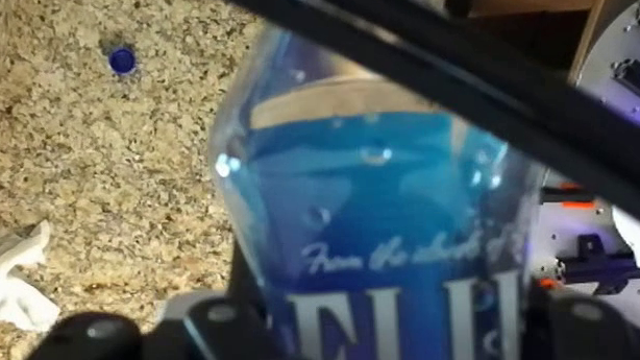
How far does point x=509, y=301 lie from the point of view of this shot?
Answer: Roughly 138 millimeters from the viewpoint.
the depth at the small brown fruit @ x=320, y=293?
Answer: I'd need a view that shows the small brown fruit, and this one doesn't.
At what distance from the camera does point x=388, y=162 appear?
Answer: Maybe 132 millimeters.
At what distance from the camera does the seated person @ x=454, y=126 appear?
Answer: I don't see any seated person in this image.
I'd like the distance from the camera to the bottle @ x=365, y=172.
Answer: About 132 millimeters.
